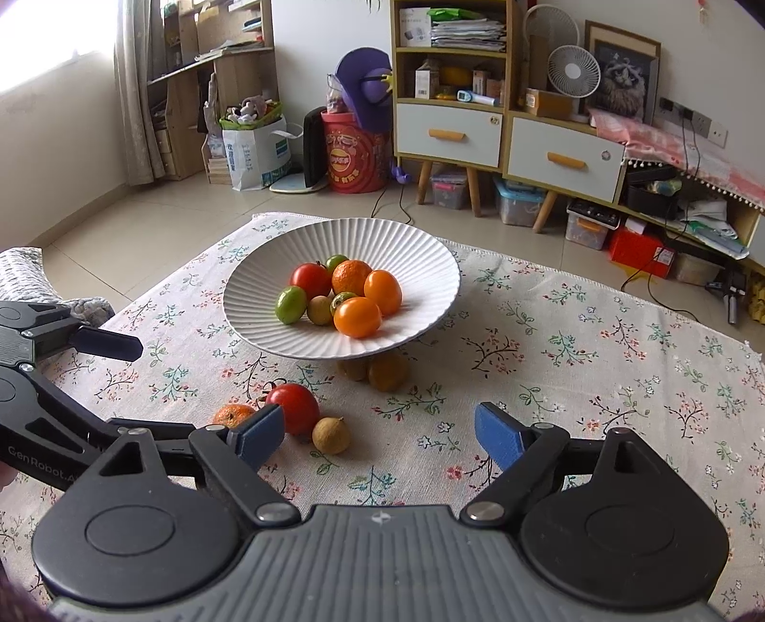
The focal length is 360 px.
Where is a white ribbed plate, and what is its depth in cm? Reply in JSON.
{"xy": [426, 271], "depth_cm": 32.2}
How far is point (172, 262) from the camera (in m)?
1.079
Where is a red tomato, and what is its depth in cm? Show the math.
Pixel: (299, 405)
Edge pixels: (280, 385), (311, 430)
Span in the image = √((311 − 280)² + (430 − 385)²) = 55 px
True span ≈ 3.6 cm
Distance from the camera = focal length × true span / span in the image = 360 × 3.6 / 55 = 23.6 cm
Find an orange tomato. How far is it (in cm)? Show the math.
Pixel: (381, 286)
Edge pixels: (368, 274), (399, 307)
Span in the image = √((399 − 368)² + (307 − 274)²) = 45 px
True span ≈ 3.7 cm
Distance from the camera = focal length × true span / span in the image = 360 × 3.7 / 45 = 29.6 cm
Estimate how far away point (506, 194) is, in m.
1.088
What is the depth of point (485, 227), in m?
1.138
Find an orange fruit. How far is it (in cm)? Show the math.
Pixel: (349, 277)
Edge pixels: (332, 275), (365, 278)
Span in the image = √((365 − 332)² + (278 − 275)²) = 33 px
True span ≈ 3.0 cm
Distance from the camera = focal length × true span / span in the image = 360 × 3.0 / 33 = 32.7 cm
